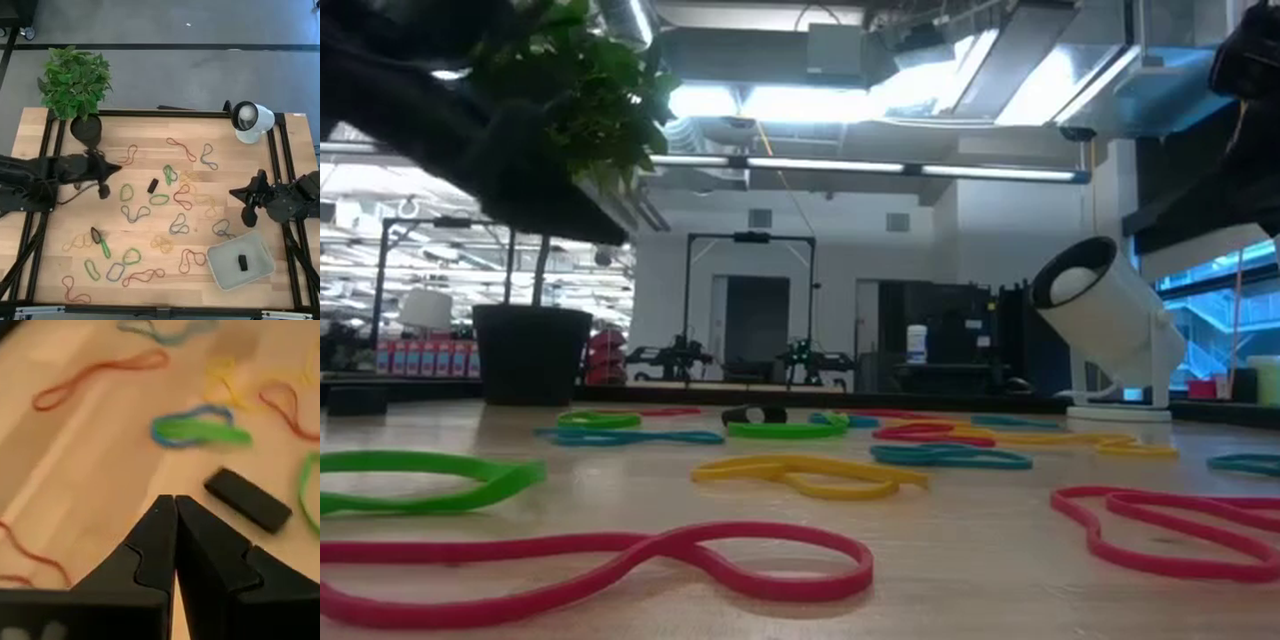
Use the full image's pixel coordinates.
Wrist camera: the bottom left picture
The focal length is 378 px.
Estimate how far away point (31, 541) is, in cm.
25.7
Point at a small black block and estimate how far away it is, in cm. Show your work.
Pixel: (247, 498)
Opposite edges: (212, 475), (284, 523)
Size in pixels = √((284 - 212)² + (523 - 475)²) = 87 px
Physical size ≈ 5.7 cm
Depth = focal length · physical size / size in pixels = 378 · 5.7 / 87 = 24.8 cm
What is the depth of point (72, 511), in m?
0.271
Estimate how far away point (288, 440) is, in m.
0.300
